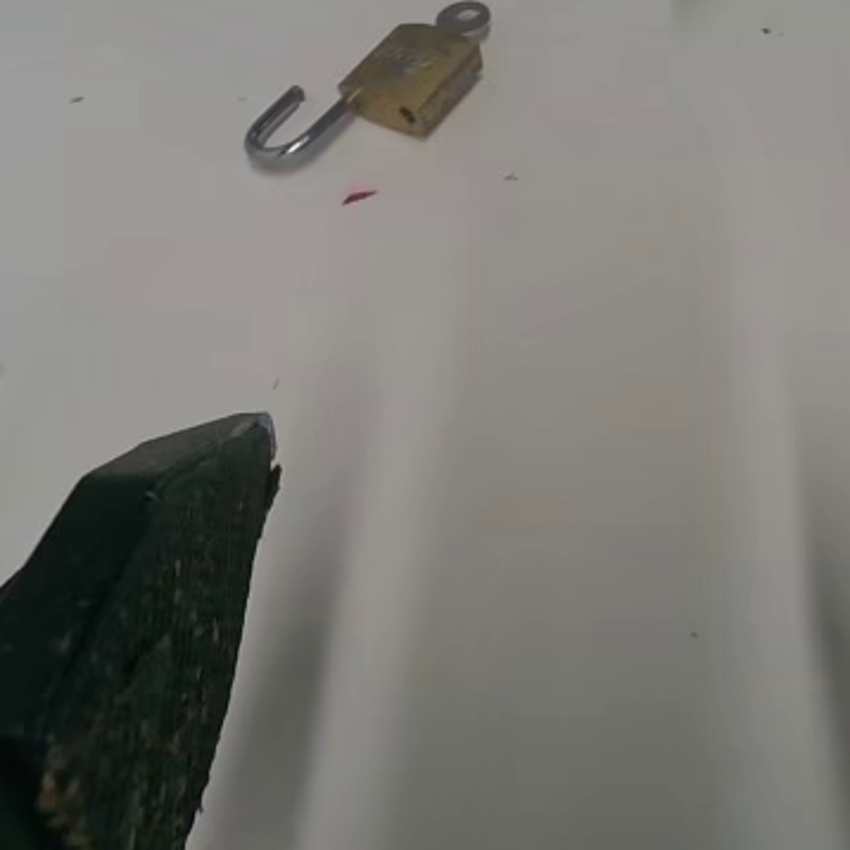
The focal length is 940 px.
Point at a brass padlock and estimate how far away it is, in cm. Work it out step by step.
Location: (419, 72)
Endpoints: (260, 167), (476, 44)
Span in the image = √((476 − 260)² + (167 − 44)²) = 249 px
True span ≈ 5.3 cm
Distance = focal length × true span / span in the image = 940 × 5.3 / 249 = 20.0 cm
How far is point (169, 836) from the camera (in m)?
0.073
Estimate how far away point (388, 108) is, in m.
0.196
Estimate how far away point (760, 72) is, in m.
0.194
